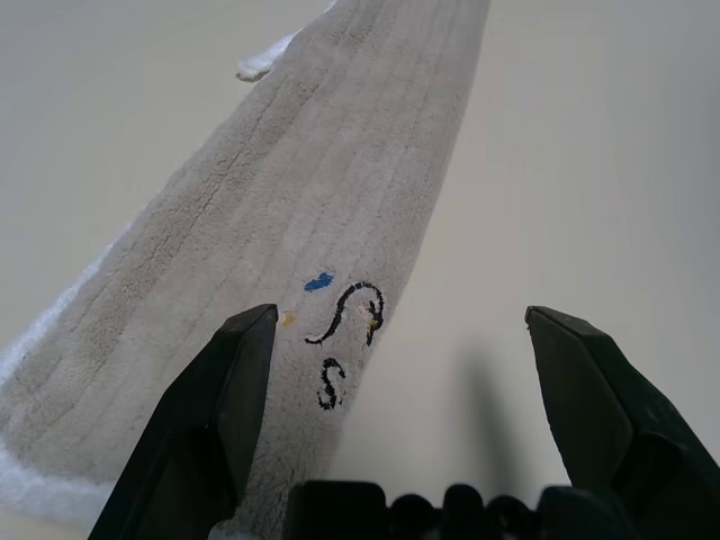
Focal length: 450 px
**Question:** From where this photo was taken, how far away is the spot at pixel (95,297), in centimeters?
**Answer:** The spot at pixel (95,297) sits 16 centimeters from the camera.

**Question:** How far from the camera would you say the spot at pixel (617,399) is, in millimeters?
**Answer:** The z-distance from the camera to the spot at pixel (617,399) is 76 millimeters.

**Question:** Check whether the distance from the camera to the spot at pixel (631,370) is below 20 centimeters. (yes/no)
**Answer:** Yes

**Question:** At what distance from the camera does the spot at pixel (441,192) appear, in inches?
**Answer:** The z-distance from the camera to the spot at pixel (441,192) is 8 inches.

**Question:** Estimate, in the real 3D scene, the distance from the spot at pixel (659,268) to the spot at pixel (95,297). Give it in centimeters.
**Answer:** Measured in 3D, the distance from the spot at pixel (659,268) to the spot at pixel (95,297) is 21 centimeters.

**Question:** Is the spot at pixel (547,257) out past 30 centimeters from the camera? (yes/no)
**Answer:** No

